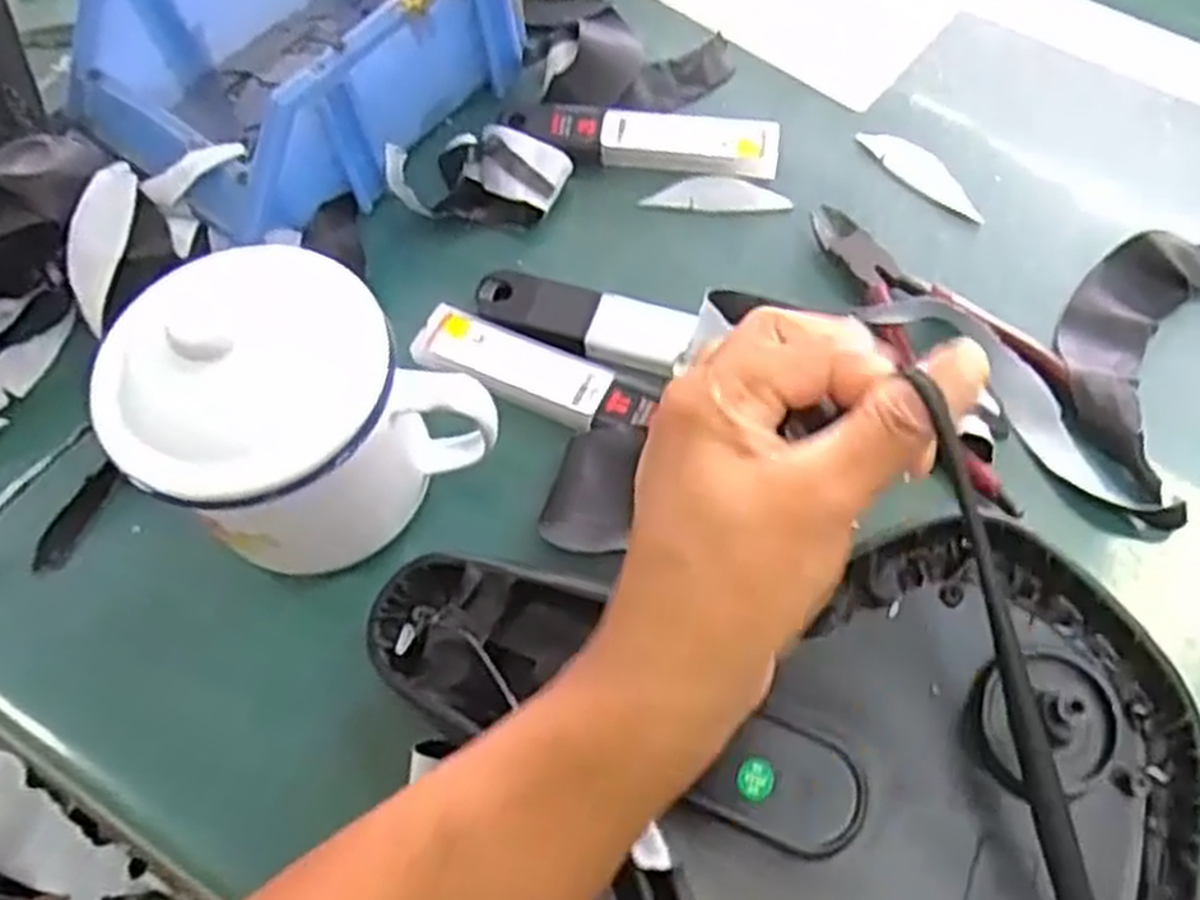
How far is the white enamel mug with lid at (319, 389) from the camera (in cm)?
31.7
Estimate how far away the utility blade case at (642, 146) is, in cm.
44.8
